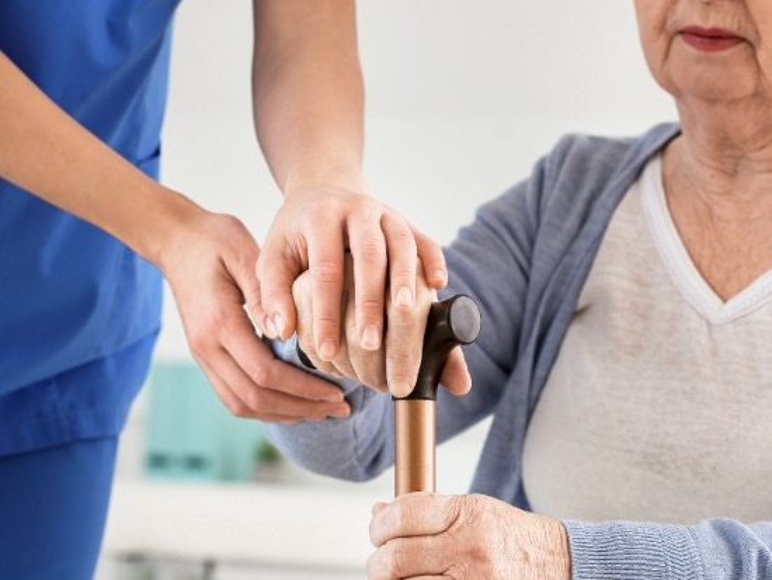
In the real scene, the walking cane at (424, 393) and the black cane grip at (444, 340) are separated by 0.04 m, point to point.
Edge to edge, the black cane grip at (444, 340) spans 0.03 m.
